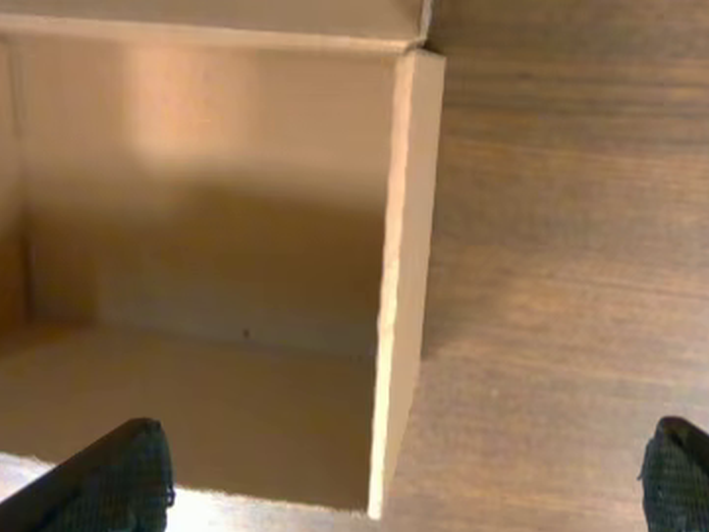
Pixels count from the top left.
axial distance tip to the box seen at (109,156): 194 mm
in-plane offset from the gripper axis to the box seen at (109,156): Left: 135 mm; down: 24 mm
